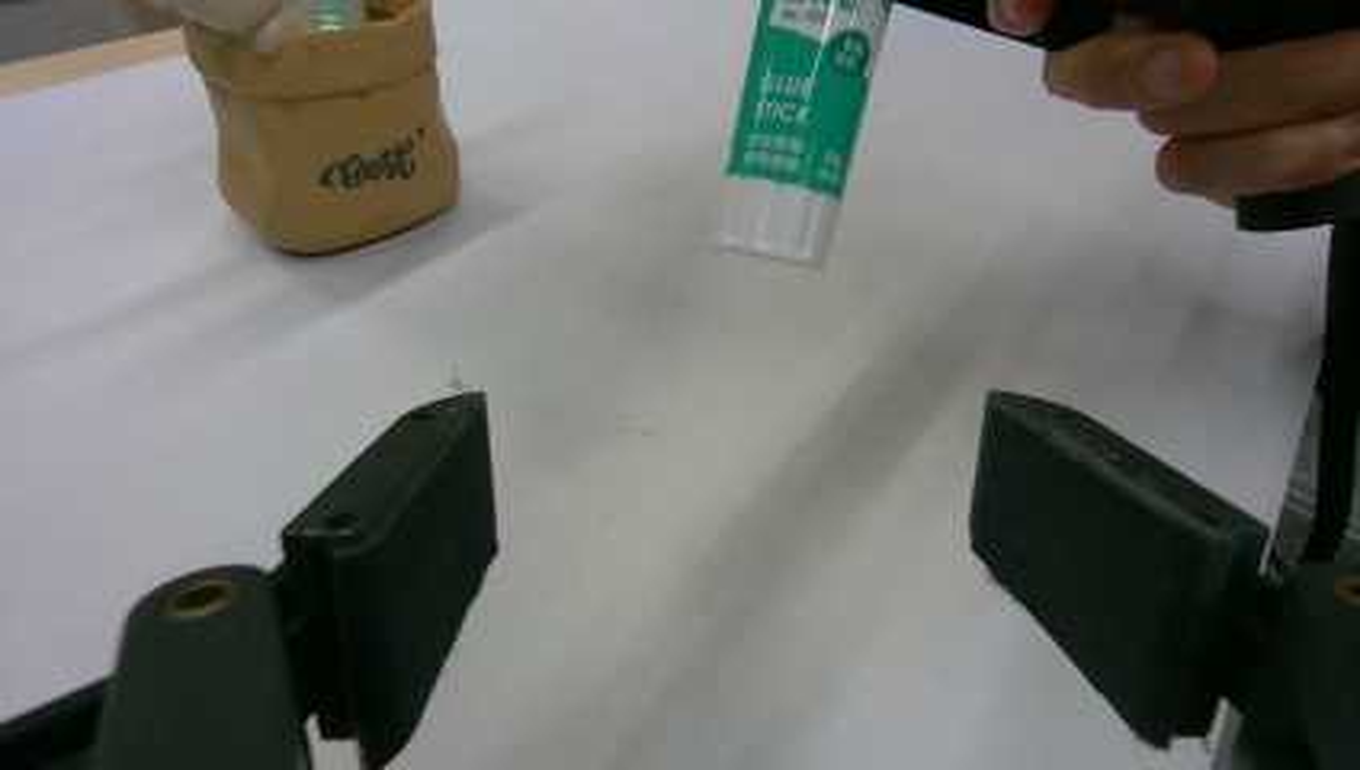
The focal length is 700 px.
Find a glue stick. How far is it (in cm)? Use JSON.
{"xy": [819, 36], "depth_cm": 14.2}
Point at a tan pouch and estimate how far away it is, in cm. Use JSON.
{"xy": [338, 149], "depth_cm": 23.1}
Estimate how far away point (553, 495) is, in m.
0.194
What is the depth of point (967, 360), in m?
0.246
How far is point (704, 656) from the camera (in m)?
0.166
